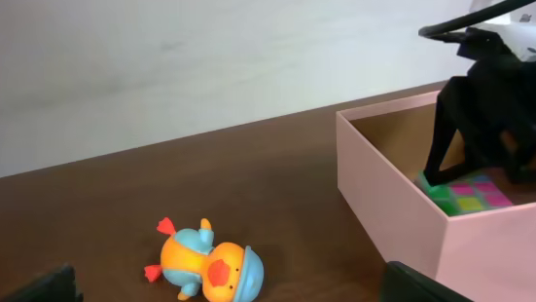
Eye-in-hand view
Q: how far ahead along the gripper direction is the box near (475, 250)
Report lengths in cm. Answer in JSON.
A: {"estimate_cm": 8.5}
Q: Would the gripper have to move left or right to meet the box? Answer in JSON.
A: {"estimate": "right"}
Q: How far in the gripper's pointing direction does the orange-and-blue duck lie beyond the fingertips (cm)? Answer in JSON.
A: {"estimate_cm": 13.3}
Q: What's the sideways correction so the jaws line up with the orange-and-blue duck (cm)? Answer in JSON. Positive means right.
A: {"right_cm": -0.9}
